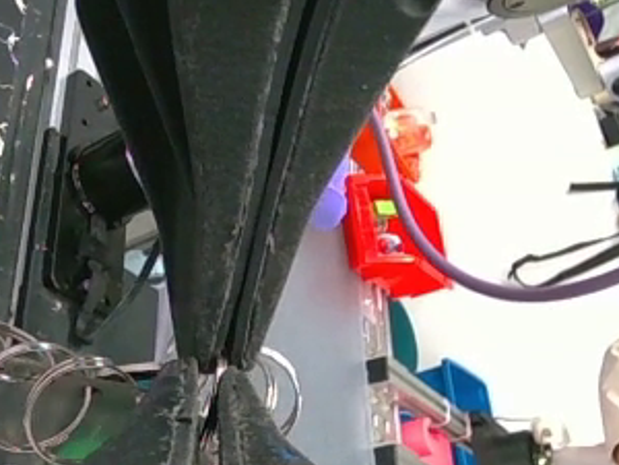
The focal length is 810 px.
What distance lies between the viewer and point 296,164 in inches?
4.92

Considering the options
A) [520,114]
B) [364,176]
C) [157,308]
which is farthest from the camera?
[520,114]

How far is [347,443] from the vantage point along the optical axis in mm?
854

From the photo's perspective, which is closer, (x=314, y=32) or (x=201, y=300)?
(x=314, y=32)

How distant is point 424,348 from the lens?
265.4cm

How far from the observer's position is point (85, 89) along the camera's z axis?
0.637m

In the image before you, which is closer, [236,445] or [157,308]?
[236,445]

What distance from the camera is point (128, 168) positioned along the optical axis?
1.873 ft

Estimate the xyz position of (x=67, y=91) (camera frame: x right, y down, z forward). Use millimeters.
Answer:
(-190, -110, 623)

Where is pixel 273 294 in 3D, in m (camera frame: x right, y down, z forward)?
(-0.006, 0.011, 0.141)

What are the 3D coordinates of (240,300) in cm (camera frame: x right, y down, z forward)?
(-1.2, 1.2, 13.9)

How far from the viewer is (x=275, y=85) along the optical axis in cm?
11.6

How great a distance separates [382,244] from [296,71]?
90.5 cm

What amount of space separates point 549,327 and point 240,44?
101.00 inches

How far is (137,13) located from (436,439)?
102.0cm

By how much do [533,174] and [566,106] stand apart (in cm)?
27.1

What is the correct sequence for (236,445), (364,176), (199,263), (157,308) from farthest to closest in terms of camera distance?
(364,176)
(157,308)
(199,263)
(236,445)

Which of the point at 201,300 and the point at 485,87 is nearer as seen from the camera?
the point at 201,300

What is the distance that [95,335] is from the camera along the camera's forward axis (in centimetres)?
56.3

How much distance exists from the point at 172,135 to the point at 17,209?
0.448m

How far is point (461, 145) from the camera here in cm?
296.9

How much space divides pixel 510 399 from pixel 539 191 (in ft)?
2.332

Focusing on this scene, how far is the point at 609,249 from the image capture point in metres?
2.544
